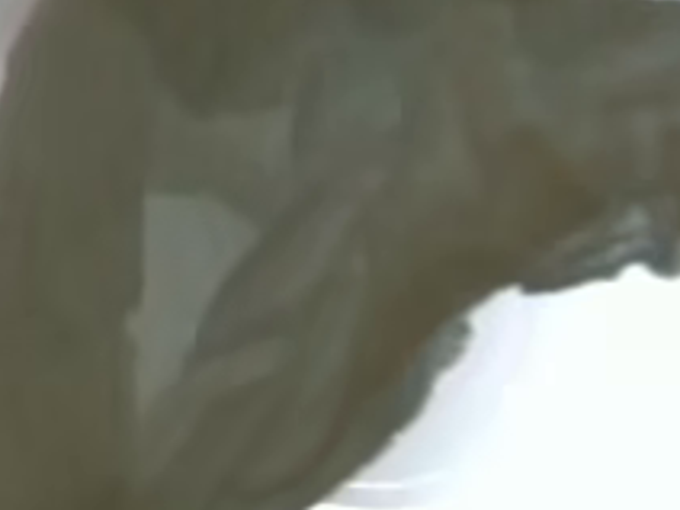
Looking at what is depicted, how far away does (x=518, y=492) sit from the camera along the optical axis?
0.21 meters

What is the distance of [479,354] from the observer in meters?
0.20

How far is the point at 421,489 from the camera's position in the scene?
0.21 m

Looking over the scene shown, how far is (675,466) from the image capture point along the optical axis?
0.21m

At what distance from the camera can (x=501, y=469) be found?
21.0 centimetres
